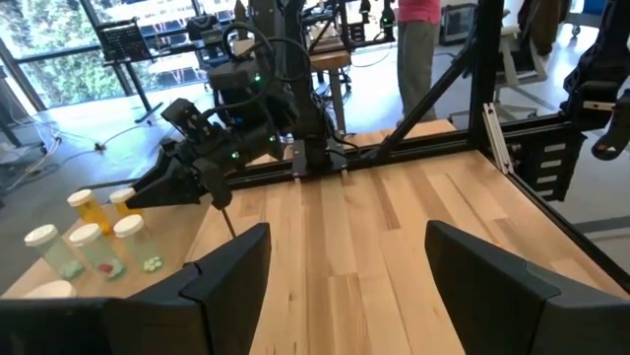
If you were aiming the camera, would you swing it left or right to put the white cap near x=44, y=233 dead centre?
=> left
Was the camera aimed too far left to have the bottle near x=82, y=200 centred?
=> no
